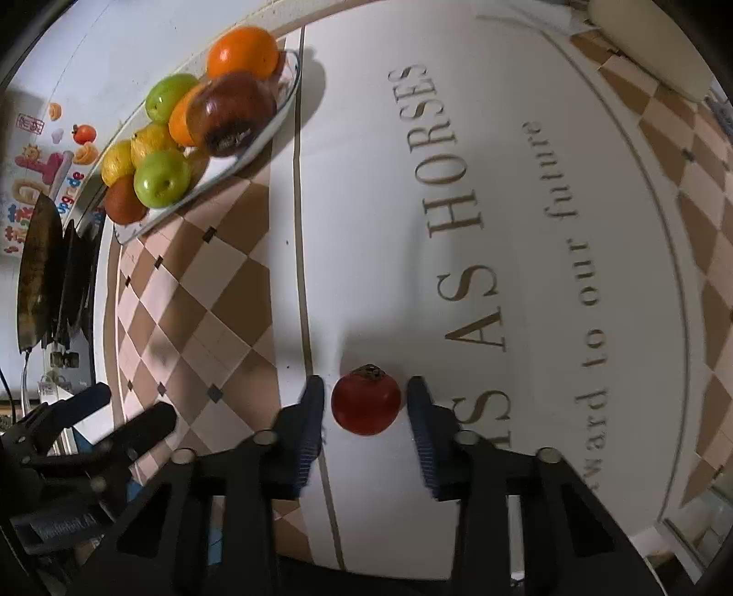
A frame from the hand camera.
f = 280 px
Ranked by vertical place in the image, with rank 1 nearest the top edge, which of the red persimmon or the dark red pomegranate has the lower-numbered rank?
the dark red pomegranate
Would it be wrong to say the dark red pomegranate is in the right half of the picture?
yes
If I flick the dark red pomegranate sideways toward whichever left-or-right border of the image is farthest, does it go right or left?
right
